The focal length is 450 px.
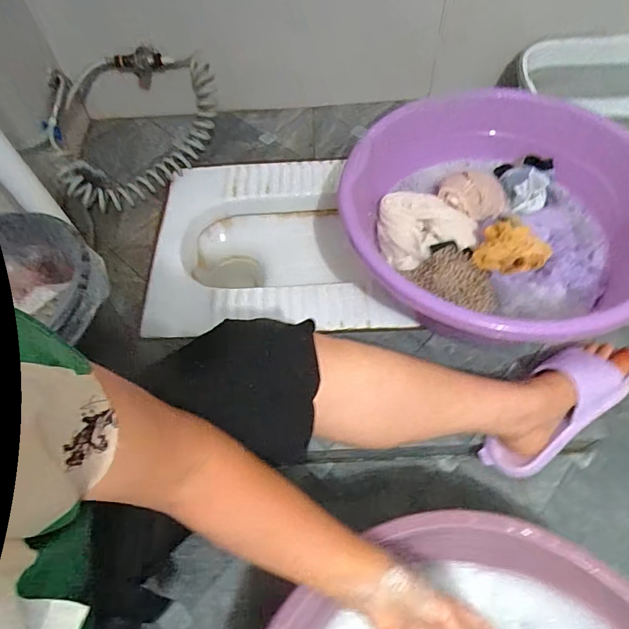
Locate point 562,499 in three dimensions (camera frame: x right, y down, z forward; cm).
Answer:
(36.4, 27.2, 66.0)

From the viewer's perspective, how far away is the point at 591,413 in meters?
0.603

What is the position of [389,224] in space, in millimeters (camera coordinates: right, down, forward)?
(132, -158, 787)

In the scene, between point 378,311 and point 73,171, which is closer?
point 378,311

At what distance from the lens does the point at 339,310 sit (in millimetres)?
761

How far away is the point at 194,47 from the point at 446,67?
63.7 centimetres

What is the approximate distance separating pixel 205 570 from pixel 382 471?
0.294 m

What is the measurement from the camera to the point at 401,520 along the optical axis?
0.507m

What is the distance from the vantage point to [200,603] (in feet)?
2.034

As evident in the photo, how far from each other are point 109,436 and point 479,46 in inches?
49.57

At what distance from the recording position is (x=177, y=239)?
0.942m

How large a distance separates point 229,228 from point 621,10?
42.52 inches

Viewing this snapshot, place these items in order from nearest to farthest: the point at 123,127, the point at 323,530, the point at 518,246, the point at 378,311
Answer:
the point at 323,530, the point at 518,246, the point at 378,311, the point at 123,127

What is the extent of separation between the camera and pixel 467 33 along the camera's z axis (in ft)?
3.477

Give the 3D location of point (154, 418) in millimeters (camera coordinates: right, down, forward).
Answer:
(-126, 81, 353)

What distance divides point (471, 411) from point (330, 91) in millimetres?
1056

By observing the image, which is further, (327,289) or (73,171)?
(73,171)

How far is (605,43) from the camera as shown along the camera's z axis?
36.88 inches

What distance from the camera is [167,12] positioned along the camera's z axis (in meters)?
0.983

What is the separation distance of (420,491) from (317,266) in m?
0.517

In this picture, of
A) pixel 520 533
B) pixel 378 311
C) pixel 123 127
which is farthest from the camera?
pixel 123 127

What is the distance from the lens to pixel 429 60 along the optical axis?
113.8 centimetres

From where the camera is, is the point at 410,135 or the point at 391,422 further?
the point at 410,135
